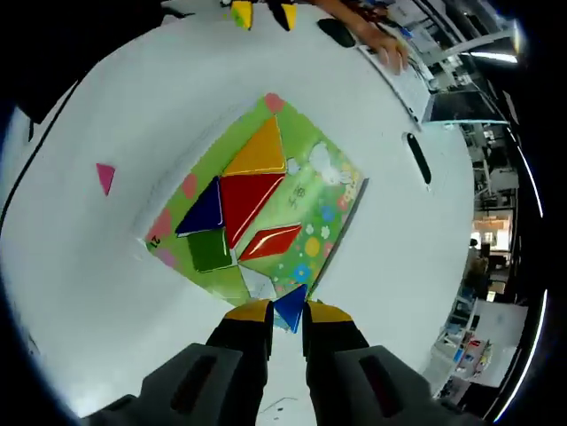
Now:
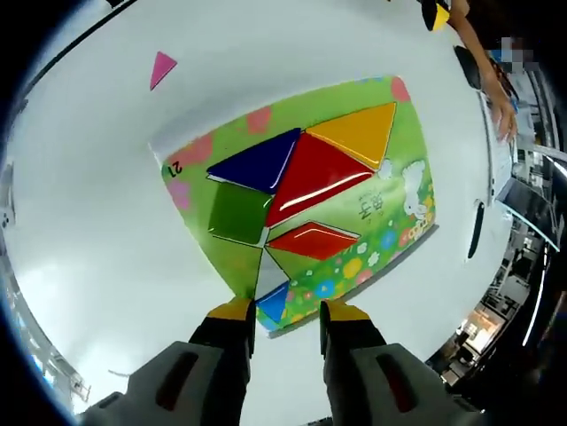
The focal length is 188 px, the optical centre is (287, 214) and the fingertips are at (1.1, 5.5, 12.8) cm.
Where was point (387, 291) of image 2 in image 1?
[360, 250]
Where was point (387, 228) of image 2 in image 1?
[320, 205]
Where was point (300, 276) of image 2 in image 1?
[276, 271]
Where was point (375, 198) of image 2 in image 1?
[296, 190]
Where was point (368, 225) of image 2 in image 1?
[302, 211]
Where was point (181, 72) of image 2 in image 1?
[123, 171]
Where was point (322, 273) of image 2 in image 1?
[291, 262]
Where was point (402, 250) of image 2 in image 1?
[348, 213]
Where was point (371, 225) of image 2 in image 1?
[305, 210]
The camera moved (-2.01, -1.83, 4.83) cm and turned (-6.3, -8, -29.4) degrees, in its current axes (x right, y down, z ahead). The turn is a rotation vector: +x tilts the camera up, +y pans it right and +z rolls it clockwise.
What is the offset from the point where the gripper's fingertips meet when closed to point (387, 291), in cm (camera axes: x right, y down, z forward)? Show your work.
Same point in image 1: (360, 250)
Lens distortion: too large to triangulate
Estimated depth ≈ 20.2 cm
Right of the camera ≈ 12.9 cm
Down from the camera ≈ 9.9 cm
Offset = (right, down, depth) − fingertips = (12.9, 9.9, 20.2) − (1.1, 5.5, 12.8) = (11.8, 4.4, 7.4) cm
If I closed now, would that point be between the fingertips? no
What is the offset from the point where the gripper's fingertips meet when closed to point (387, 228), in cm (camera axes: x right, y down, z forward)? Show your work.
Same point in image 1: (320, 205)
Lens distortion: too large to triangulate
Estimated depth ≈ 14.6 cm
Right of the camera ≈ 8.7 cm
Down from the camera ≈ 1.2 cm
Offset = (right, down, depth) − fingertips = (8.7, 1.2, 14.6) − (1.1, 5.5, 12.8) = (7.6, -4.3, 1.8) cm
If I closed now, would that point be between the fingertips? no
